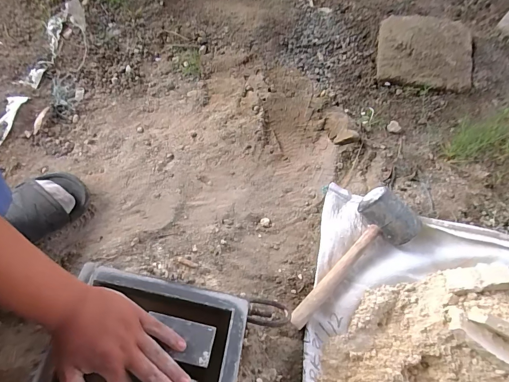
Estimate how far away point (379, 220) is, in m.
0.50
